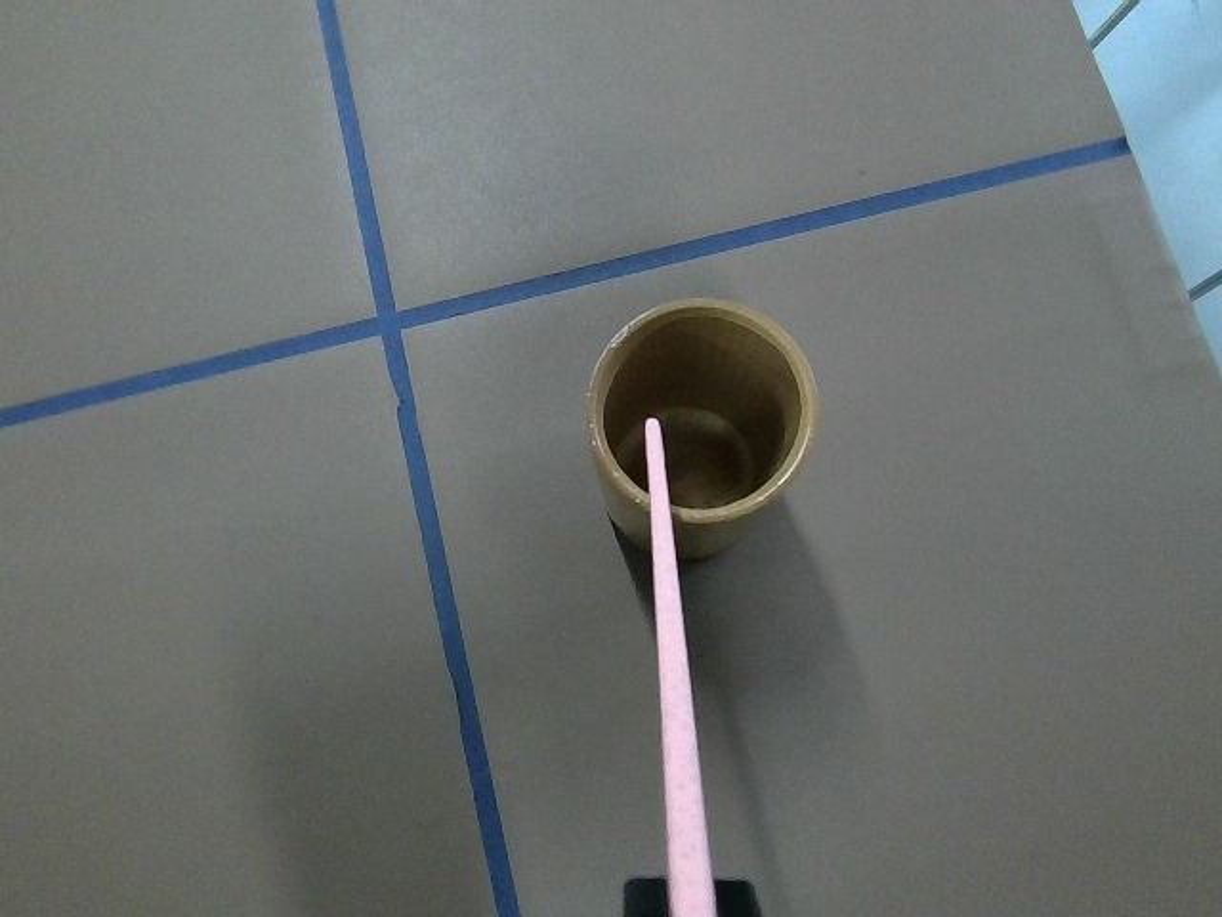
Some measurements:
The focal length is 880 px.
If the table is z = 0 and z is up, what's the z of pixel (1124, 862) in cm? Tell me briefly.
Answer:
Measured up from the table, pixel (1124, 862) is at 0.0cm.
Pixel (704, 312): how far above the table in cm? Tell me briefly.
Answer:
Measured up from the table, pixel (704, 312) is at 12.7cm.
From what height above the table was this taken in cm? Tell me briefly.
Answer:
The lens's height over the table is 43.4cm.
